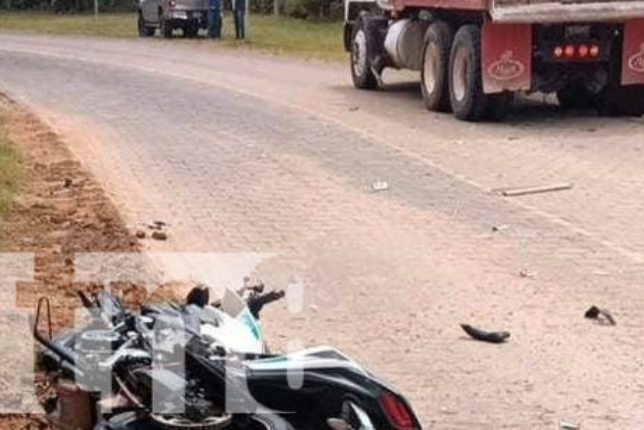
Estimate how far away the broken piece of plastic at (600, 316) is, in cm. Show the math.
Endpoints: (584, 313), (616, 322)
Actual size ≈ 19.4 cm
Size in the image = √((616 − 584)² + (322 − 313)²) = 33 px
Focal length ≈ 1240 px
Distance from the camera = focal length × actual size / size in the image = 1240 × 19.4 / 33 = 729.0 cm
